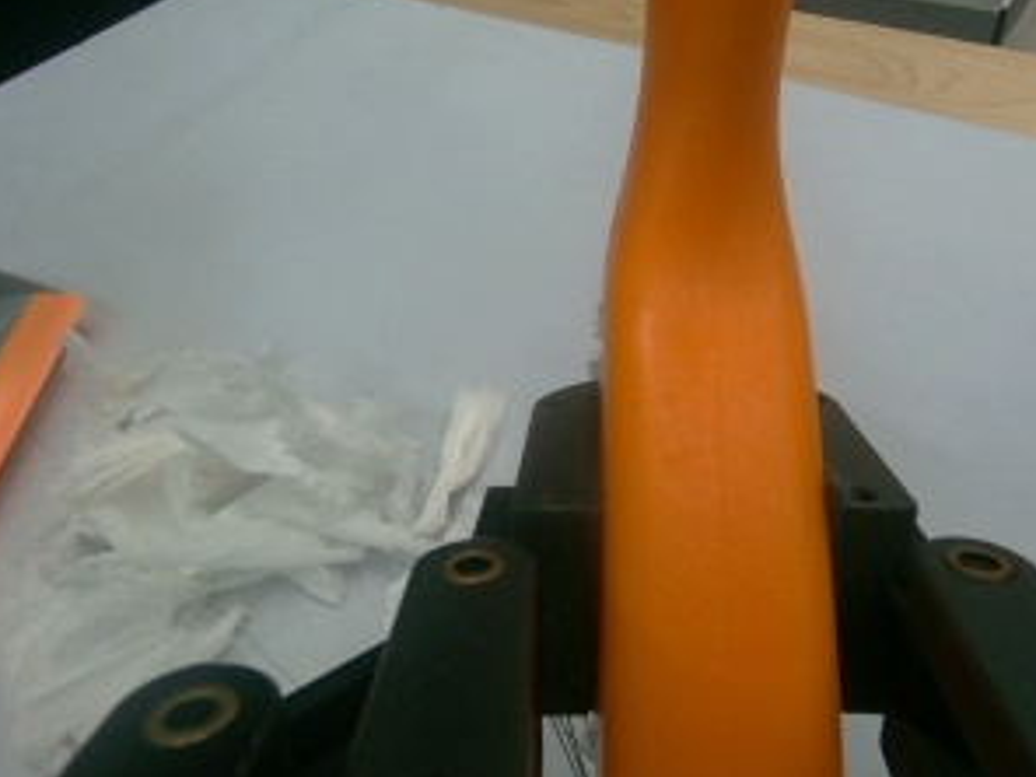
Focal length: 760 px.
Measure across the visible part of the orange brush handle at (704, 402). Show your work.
Actual size ≈ 2.3 cm
Edges: (607, 402), (813, 402)
Size in pixels = 813 − 607 = 206 px
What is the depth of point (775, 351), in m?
0.085
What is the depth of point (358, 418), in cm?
20.7
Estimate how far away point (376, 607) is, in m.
0.201
